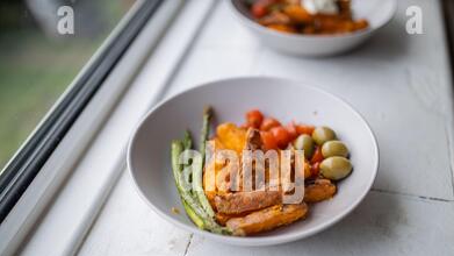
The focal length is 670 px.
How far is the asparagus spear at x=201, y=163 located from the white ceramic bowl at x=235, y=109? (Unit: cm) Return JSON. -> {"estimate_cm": 8.5}
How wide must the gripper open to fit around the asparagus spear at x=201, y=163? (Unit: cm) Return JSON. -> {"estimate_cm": 0.9}
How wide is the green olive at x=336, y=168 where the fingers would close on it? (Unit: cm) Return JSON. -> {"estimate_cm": 2.0}
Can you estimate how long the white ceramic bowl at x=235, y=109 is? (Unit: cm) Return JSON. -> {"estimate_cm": 21.7}
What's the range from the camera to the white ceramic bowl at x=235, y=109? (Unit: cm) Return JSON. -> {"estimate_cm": 63.5}
